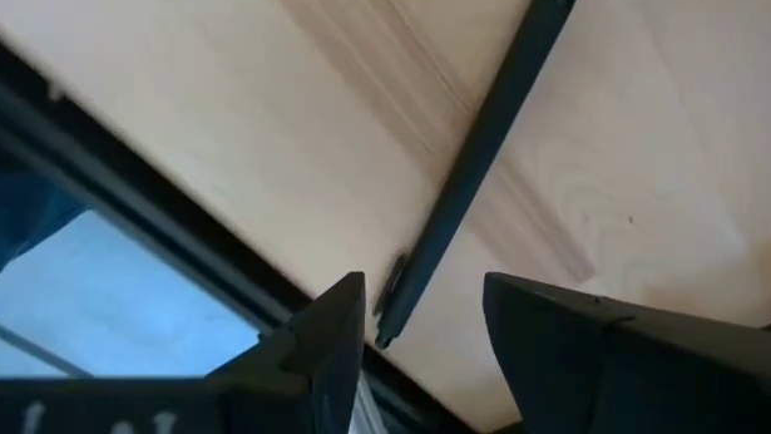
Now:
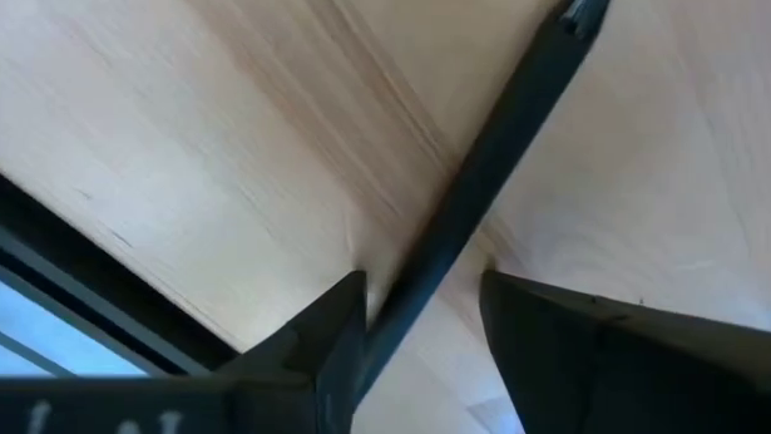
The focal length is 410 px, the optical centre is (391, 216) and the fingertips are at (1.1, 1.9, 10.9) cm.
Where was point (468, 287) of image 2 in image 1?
[490, 209]
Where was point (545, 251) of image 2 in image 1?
[550, 176]
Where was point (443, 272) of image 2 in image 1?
[468, 203]
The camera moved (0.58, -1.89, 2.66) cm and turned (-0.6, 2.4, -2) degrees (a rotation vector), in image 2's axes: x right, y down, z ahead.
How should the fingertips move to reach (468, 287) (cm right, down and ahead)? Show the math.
Match in image 1: (490, 209)
Lens distortion: small
With the camera's turn undone = (490, 209) rotated by (0.6, -2.4, 2) degrees = (472, 208)
Disparity in y = 208 − 287 = -79 px
Pixels from centre = 208 − 216 = -8 px
Depth = (focal length × move down − pixels from centre × move ahead) ÷ disparity = (410 × (-1.89) − (-8) × 2.66) ÷ (-79) = (-774.9 − (-21.28)) ÷ (-79) = -753.62 ÷ (-79) = 9.5 cm
Right of the camera = (x − centre x) × depth ÷ focal length = (468 − 391) × 9.5 ÷ 410 = 1.8 cm
Down from the camera = (y − centre y) × depth ÷ focal length = (287 − 216) × 9.5 ÷ 410 = 1.6 cm
From the fingertips = (right, down, depth) − fingertips = (1.8, 1.6, 9.5) − (1.1, 1.9, 10.9) = (0.7, -0.3, -1.4) cm
If I closed now, would that point be between the fingertips? yes
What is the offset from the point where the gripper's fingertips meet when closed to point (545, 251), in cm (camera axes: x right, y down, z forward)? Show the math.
Match in image 1: (550, 176)
Lens distortion: small
With the camera's turn undone = (550, 176) rotated by (0.6, -2.4, 2) degrees = (532, 178)
Disparity in y = 178 − 251 = -73 px
Pixels from centre = 178 − 216 = -38 px
Depth = (focal length × move down − pixels from centre × move ahead) ÷ disparity = (410 × (-1.89) − (-38) × 2.66) ÷ (-73) = (-774.9 − (-101.08)) ÷ (-73) = -673.82 ÷ (-73) = 9.2 cm
Right of the camera = (x − centre x) × depth ÷ focal length = (545 − 391) × 9.2 ÷ 410 = 3.5 cm
Down from the camera = (y − centre y) × depth ÷ focal length = (251 − 216) × 9.2 ÷ 410 = 0.8 cm
From the fingertips = (right, down, depth) − fingertips = (3.5, 0.8, 9.2) − (1.1, 1.9, 10.9) = (2.4, -1.1, -1.7) cm
If I closed now, would that point be between the fingertips? maybe
